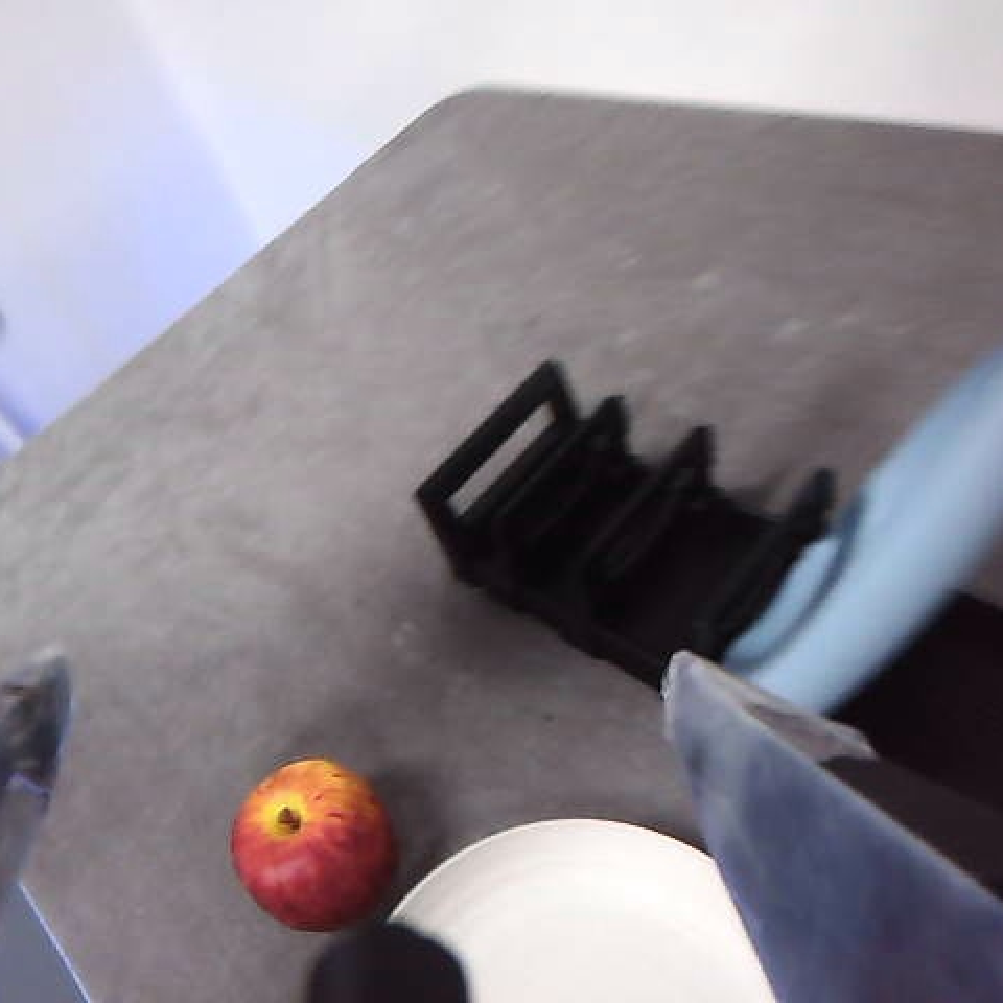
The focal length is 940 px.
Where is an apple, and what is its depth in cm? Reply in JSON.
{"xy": [308, 841], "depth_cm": 41.6}
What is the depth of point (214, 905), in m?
0.48
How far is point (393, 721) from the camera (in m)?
0.51
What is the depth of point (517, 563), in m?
0.52
